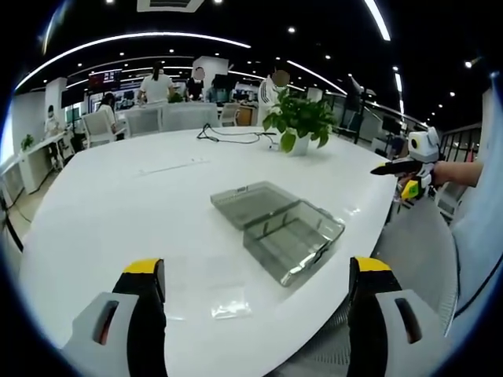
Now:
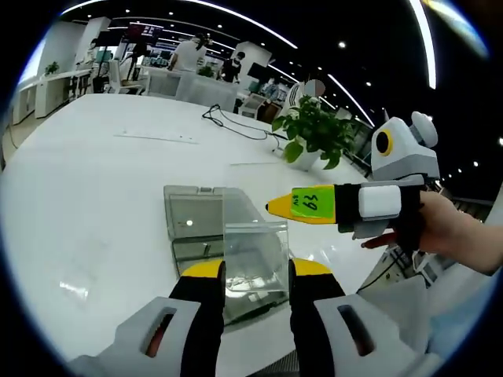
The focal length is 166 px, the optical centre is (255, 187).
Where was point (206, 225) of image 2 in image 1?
[257, 211]
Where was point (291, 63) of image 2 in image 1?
[249, 62]
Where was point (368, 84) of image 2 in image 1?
[328, 57]
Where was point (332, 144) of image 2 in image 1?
[318, 125]
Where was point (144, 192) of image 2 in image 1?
[191, 209]
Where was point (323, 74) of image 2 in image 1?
[283, 62]
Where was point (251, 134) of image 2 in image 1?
[246, 139]
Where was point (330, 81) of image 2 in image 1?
[292, 66]
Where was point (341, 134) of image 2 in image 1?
[322, 113]
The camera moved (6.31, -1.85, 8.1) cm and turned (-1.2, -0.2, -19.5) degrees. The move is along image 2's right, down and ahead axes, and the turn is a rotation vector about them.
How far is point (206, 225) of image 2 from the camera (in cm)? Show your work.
In image 1: (257, 211)
Lens distortion: small
Without the rotation = (257, 211) rotated by (1.2, 0.2, 19.5) degrees = (250, 207)
Parallax in x = 250 - 206 = 44 px
Pixels from centre = 250 - 255 = -5 px
Depth = (focal length * move right - pixels from centre * move ahead) / parallax = (166 * 6.31 - (-5) * 8.1) / 44 = (1047.46 - (-40.5)) / 44 = 1087.96 / 44 = 24.7 cm
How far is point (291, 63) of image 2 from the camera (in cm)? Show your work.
In image 1: (249, 62)
Lens distortion: too large to triangulate
Depth ≈ 416.2 cm
